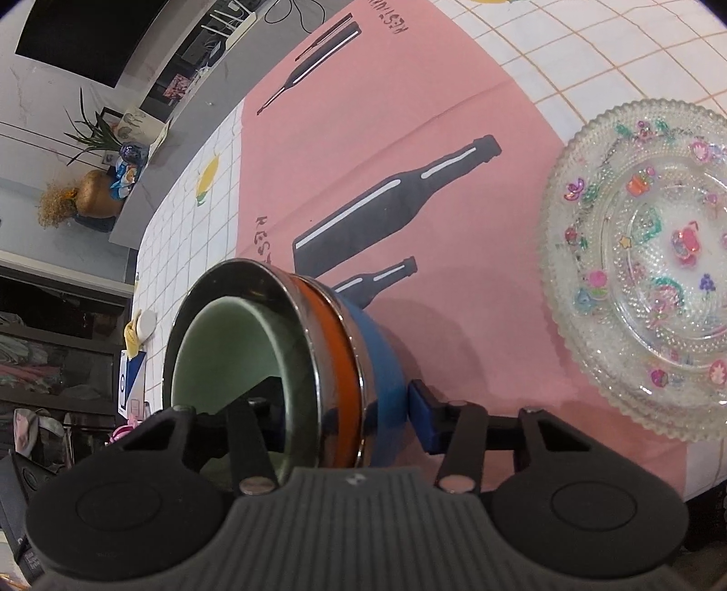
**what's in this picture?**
a black gripper is at a stack of nested bowls on a pink mat with dark bottle shapes, next to a clear patterned plate on a white tiled surface.

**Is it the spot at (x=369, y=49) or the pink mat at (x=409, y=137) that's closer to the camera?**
The pink mat at (x=409, y=137) is nearer the lens.

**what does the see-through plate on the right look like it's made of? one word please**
glass

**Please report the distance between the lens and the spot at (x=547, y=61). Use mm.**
The camera is 160 mm from the spot at (x=547, y=61).

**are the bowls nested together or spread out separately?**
the bowls are nested together in a stack.

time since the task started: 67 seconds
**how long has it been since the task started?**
it's been 67 seconds since the task started.

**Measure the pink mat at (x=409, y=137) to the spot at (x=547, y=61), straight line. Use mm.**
I'd say 120 mm.

